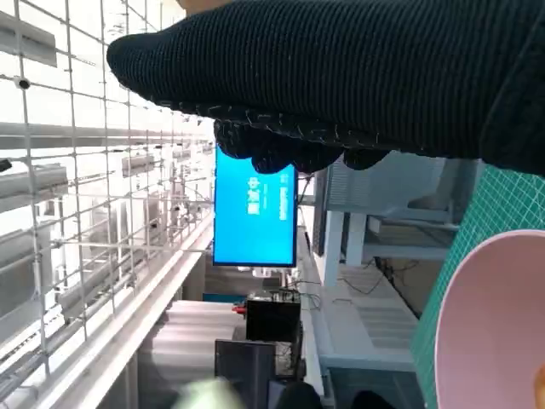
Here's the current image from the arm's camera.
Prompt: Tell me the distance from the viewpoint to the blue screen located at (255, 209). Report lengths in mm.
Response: 1360mm

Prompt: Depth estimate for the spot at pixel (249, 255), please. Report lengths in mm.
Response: 1347mm

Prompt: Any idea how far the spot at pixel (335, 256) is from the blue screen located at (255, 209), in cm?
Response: 36cm

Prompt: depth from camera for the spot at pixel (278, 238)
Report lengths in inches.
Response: 53in

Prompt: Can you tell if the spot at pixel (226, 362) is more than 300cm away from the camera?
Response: No

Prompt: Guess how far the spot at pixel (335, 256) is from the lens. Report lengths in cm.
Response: 122cm

